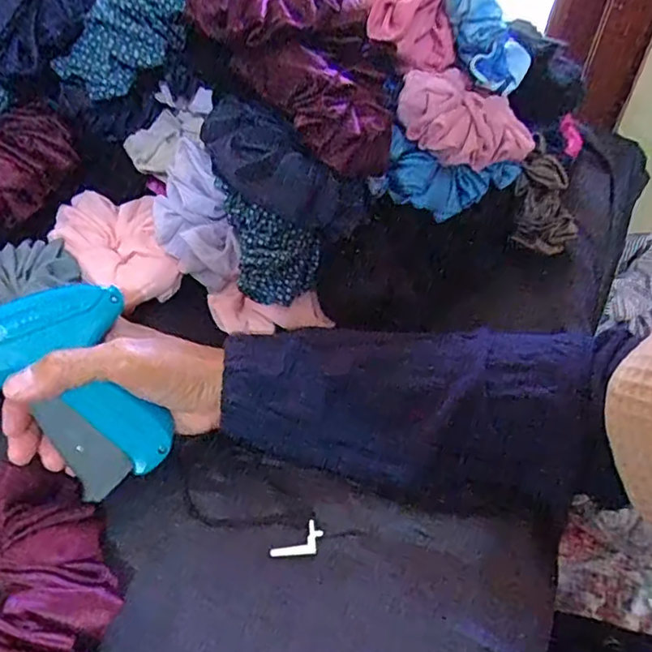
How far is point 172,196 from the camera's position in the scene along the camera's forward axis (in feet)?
1.381

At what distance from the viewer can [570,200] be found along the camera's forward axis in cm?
47.2

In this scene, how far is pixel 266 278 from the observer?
39.0 cm

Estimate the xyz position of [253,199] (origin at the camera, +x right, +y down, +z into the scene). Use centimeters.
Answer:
(-4.9, -8.5, 39.1)

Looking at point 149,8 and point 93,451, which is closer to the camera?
point 93,451

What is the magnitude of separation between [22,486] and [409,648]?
0.230m

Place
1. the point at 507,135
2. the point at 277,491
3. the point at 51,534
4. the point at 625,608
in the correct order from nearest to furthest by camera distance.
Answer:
the point at 51,534
the point at 277,491
the point at 507,135
the point at 625,608

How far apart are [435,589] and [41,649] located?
20.1 cm

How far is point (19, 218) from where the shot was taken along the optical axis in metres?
0.439

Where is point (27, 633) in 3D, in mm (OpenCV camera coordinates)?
(-139, 143, 272)

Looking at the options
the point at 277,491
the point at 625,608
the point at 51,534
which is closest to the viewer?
the point at 51,534

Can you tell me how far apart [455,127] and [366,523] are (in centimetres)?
26.0

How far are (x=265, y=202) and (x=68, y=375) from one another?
16.7cm

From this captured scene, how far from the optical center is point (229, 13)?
38.5 centimetres

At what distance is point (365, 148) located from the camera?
14.51 inches

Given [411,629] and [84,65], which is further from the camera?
[84,65]

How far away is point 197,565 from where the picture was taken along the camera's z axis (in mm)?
332

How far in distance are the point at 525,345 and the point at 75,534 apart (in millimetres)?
278

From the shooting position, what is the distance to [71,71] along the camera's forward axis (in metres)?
0.434

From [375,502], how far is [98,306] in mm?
199

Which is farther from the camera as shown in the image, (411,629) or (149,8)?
(149,8)

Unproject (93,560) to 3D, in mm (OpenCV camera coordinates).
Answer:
(-122, 124, 307)

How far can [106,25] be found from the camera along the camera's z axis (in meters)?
0.407
